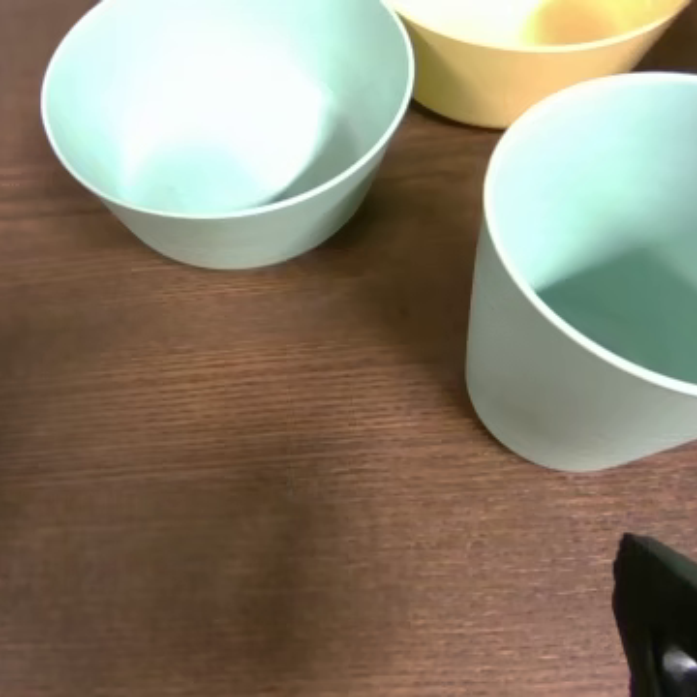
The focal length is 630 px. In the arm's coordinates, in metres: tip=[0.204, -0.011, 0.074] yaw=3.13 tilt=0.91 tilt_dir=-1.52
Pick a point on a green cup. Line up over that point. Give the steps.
Green cup: at (688, 297)
Where the gripper would land: (304, 618)
Gap right in the picture ~ 0.105 m
Gap up in the picture ~ 0.077 m
Picture right, in the arm's axes = (cos(yaw), sin(yaw)) = (cos(3.13), sin(3.13)) = (-1.000, 0.012)
Picture up, in the arm's axes = (-sin(yaw), cos(yaw)) = (-0.012, -1.000)
Move = gap right * picture right + gap up * picture up = 0.105 * (-1.000, 0.012) + 0.077 * (-0.012, -1.000) = (-0.106, -0.076) m
Goal = tip + move = (0.204, -0.011) + (-0.106, -0.076) = (0.098, -0.087) m
Distance to move = sqrt((-0.106)**2 + (-0.076)**2) = 0.130 m
Lined up before the move (within 0.02 m)? 0.130 >= 0.02, so no
